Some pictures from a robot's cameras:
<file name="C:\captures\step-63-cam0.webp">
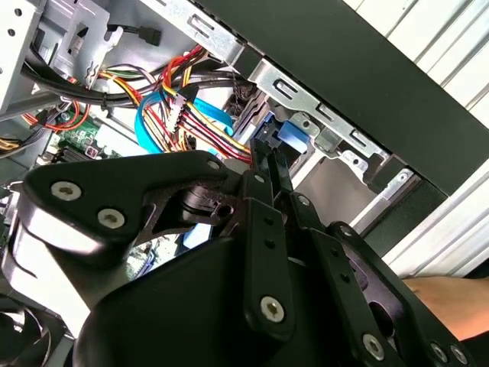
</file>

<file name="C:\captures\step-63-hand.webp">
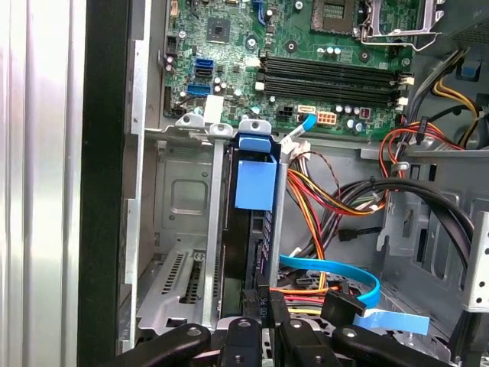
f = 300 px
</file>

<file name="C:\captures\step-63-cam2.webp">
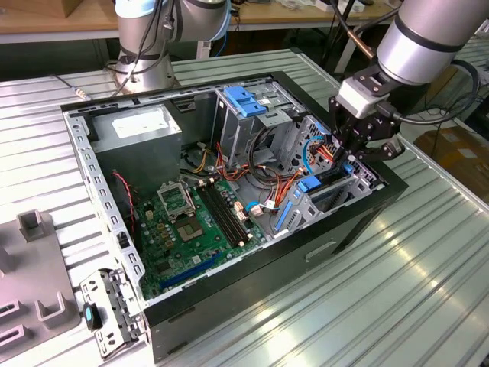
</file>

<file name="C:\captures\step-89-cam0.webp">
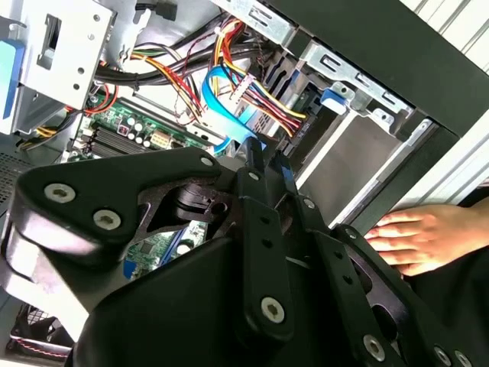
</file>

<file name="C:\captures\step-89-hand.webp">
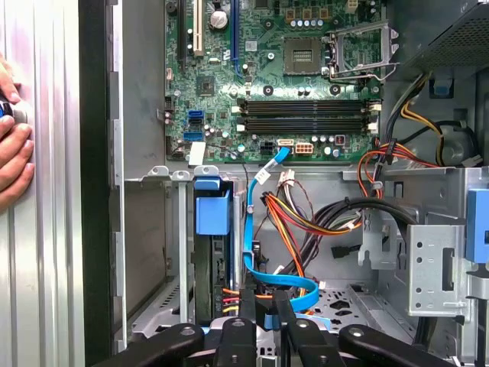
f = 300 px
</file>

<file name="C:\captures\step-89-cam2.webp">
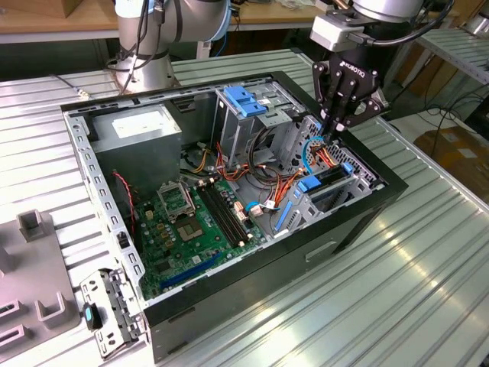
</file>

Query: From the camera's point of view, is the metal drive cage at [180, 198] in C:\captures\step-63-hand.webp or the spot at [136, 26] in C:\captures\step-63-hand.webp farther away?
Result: the metal drive cage at [180, 198] in C:\captures\step-63-hand.webp
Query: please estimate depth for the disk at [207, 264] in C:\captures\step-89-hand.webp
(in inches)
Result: 8.6 in
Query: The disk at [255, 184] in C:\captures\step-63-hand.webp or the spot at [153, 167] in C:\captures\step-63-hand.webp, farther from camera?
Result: the spot at [153, 167] in C:\captures\step-63-hand.webp
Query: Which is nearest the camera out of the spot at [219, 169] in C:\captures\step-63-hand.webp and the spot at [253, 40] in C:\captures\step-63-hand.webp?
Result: the spot at [219, 169] in C:\captures\step-63-hand.webp
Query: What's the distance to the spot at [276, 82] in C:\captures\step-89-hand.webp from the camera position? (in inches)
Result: 13.6 in
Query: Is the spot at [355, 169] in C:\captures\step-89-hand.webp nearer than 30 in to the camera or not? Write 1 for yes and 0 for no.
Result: 1
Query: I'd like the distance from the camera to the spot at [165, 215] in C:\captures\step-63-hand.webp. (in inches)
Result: 12.6 in
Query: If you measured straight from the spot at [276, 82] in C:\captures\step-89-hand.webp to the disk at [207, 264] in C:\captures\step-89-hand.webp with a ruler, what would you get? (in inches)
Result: 8.9 in
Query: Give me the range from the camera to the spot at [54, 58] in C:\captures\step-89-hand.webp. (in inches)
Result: 15.1 in
